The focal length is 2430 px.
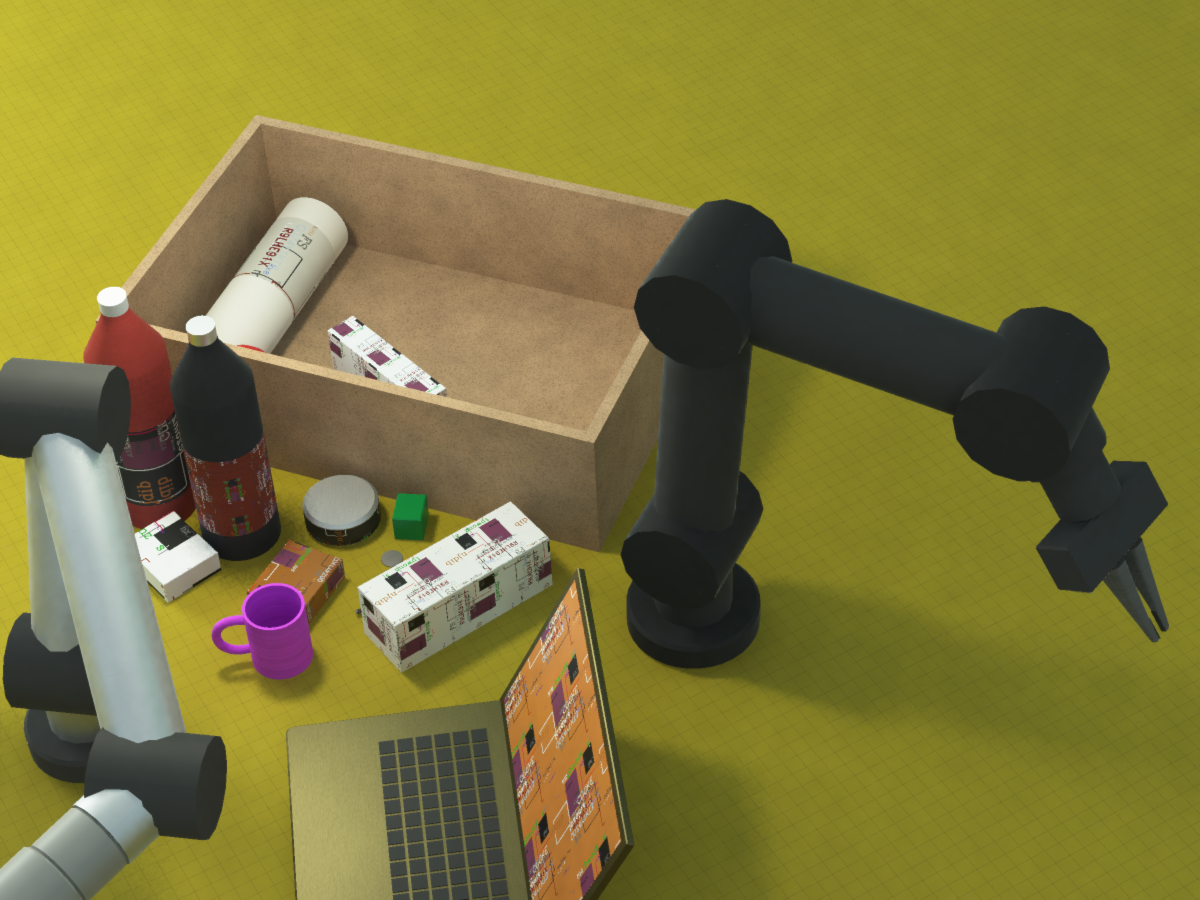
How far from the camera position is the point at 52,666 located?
239.2 centimetres

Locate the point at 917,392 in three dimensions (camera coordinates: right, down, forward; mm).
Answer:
(287, -52, 2192)

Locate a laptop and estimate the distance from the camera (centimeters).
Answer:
[470, 787], 244.1 centimeters

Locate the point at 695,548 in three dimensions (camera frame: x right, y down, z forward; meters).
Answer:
(0.096, 0.099, 2.430)

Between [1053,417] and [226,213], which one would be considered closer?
[1053,417]

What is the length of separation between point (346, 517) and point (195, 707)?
280 mm

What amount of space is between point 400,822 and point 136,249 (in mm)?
991

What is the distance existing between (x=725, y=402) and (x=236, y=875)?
2.198ft

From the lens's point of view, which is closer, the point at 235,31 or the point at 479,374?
the point at 479,374

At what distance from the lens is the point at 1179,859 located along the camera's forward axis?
7.761ft

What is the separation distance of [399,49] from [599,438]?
3.270 feet

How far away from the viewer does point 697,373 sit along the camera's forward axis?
7.495 feet

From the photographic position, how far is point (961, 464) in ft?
9.047

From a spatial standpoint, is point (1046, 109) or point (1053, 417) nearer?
point (1053, 417)

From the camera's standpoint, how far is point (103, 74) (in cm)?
334.6

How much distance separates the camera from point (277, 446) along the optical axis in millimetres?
2761

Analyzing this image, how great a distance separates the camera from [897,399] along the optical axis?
2836mm

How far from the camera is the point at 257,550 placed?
2.686 metres
